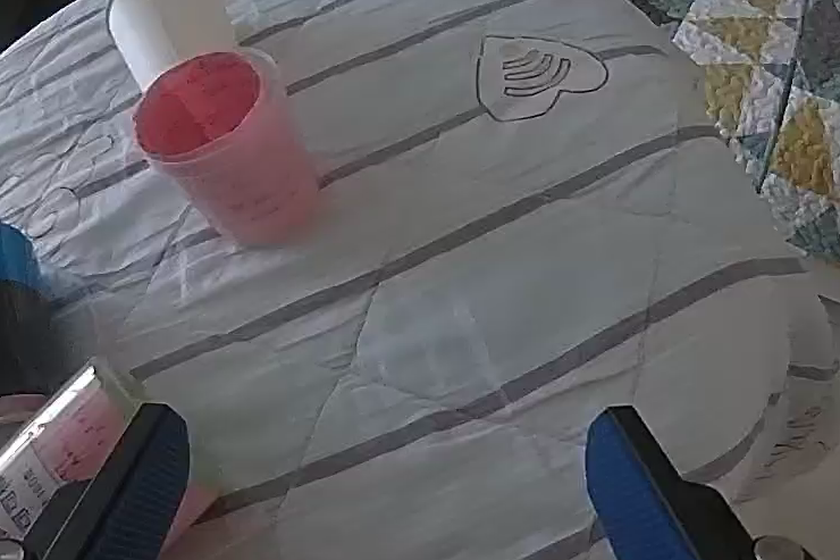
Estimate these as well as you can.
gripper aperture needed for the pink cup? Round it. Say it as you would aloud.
two inches
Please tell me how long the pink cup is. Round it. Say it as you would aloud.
four inches
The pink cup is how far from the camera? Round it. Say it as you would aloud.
eleven inches
